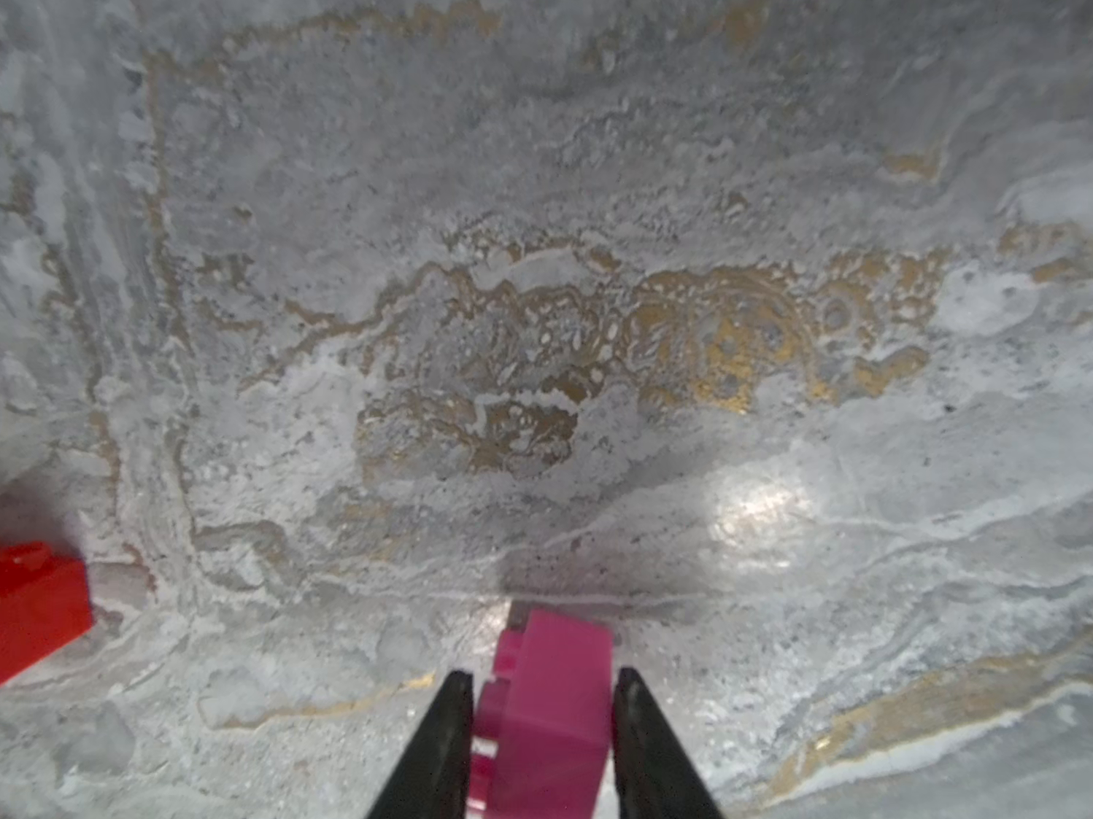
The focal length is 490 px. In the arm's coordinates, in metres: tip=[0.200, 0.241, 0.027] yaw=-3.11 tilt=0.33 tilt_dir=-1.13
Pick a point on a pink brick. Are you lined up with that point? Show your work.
Pink brick: at (549, 733)
Spot straight below the gripper: (550, 699)
Offset right in the image: about 0.001 m
Offset up in the image: about 0.006 m, ignoring height (the point only appears below the landing spot because of the viewpoint)
Image right, in the arm's axes = (cos(yaw), sin(yaw)) = (cos(-3.11), sin(-3.11)) = (-1.000, -0.032)
Image up, in the arm's axes = (-sin(yaw), cos(yaw)) = (0.032, -1.000)
Move = offset right * image right + offset up * image up = 0.001 * (-1.000, -0.032) + 0.006 * (0.032, -1.000) = (-0.001, -0.006) m
New position = tip + move = (0.200, 0.241) + (-0.001, -0.006) = (0.199, 0.235) m
Length of the move = sqrt((-0.001)^2 + (-0.006)^2) = 0.006 m
Lined up (within 0.02 m)? 0.006 < 0.02, so yes
